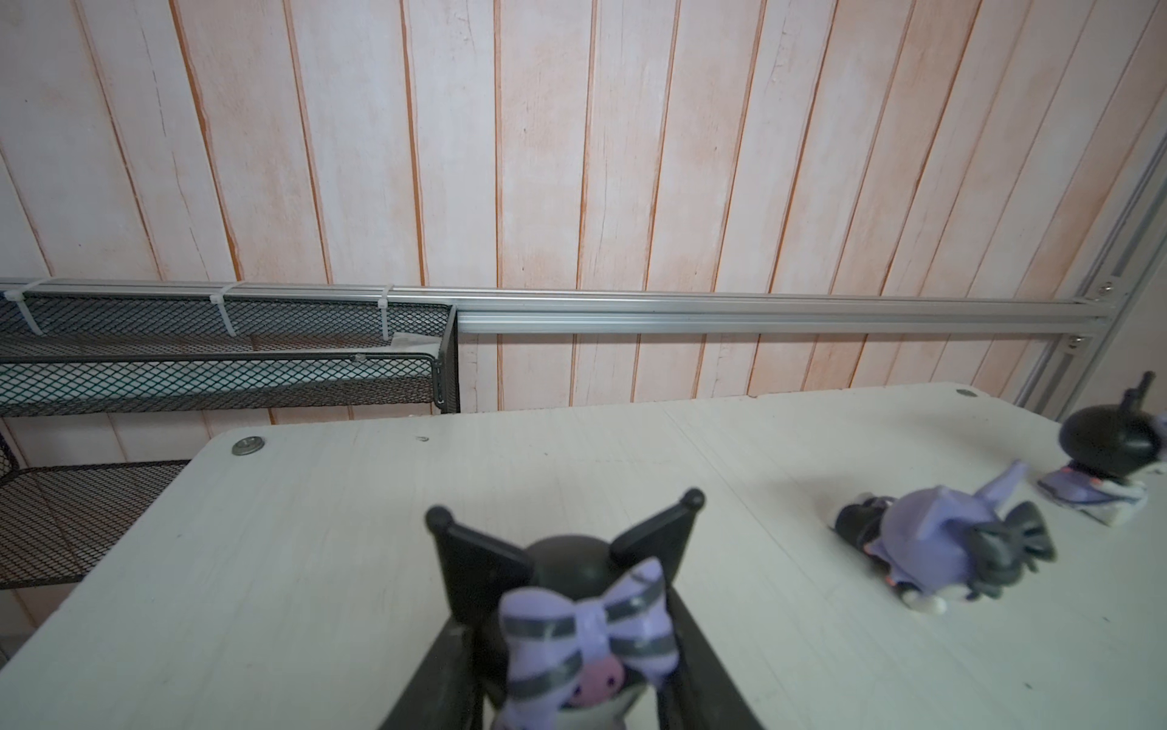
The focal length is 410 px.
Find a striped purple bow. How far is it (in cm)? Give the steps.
Location: (561, 634)
Edges: (509, 665), (672, 626)
Size in pixels = √((672 − 509)² + (665 − 626)²) = 168 px
Real size ≈ 2.7 cm
Distance = focal length × real size ÷ size in pixels = 410 × 2.7 ÷ 168 = 6.6 cm
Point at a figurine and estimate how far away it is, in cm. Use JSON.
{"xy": [950, 551], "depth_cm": 12.3}
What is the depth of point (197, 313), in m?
0.291
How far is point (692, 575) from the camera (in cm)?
13.9
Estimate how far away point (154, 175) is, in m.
0.292
